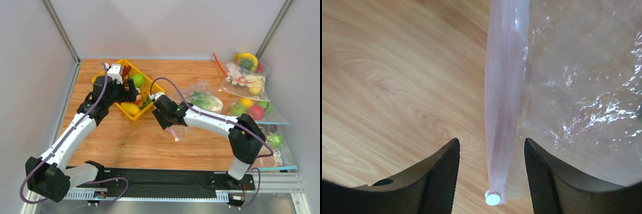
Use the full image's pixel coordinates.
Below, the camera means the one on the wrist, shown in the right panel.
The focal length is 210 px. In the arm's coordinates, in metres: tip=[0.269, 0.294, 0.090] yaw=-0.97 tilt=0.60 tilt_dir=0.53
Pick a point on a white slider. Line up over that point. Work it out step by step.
White slider: at (494, 198)
Where the gripper would land: (489, 118)
Error right in the image ≈ 0.004 m
Error up in the image ≈ -0.090 m
Image right, in the arm's axes = (cos(yaw), sin(yaw)) = (cos(-0.97), sin(-0.97)) = (0.565, -0.825)
Image up, in the arm's axes = (-sin(yaw), cos(yaw)) = (0.825, 0.565)
Move = error right × image right + error up × image up = 0.004 × (0.565, -0.825) + (-0.090) × (0.825, 0.565) = (-0.072, -0.054) m
New position = tip + move = (0.269, 0.294) + (-0.072, -0.054) = (0.197, 0.240) m
Distance to move = √((-0.072)² + (-0.054)²) = 0.090 m
Lined up before moving (within 0.02 m)? 0.090 ≥ 0.02, so no
